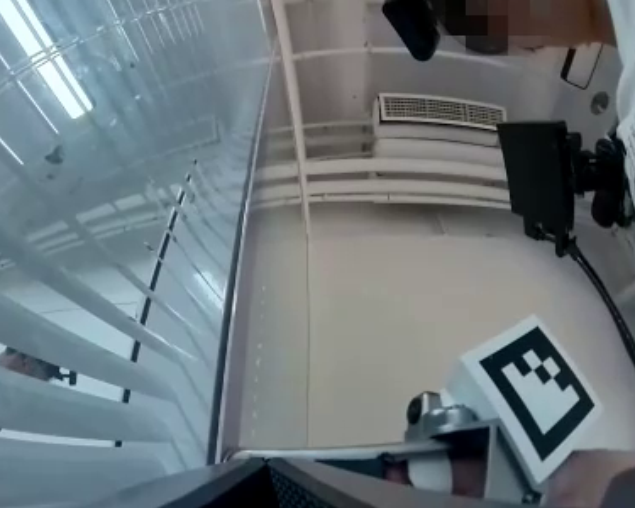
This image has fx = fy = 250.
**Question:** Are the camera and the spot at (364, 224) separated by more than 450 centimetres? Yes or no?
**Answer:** No.

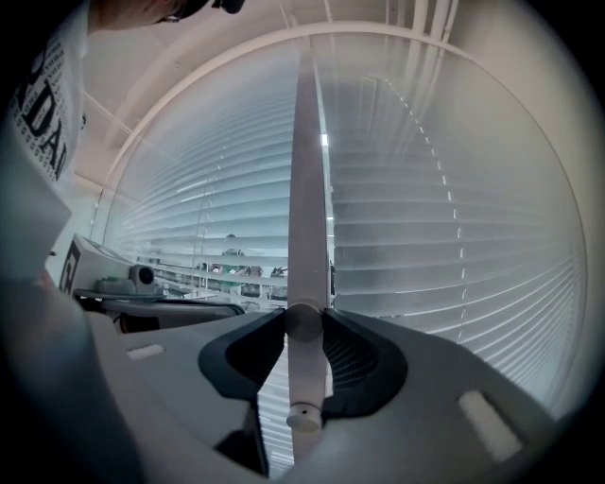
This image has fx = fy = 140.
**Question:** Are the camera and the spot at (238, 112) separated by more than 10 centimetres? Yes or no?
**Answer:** Yes.

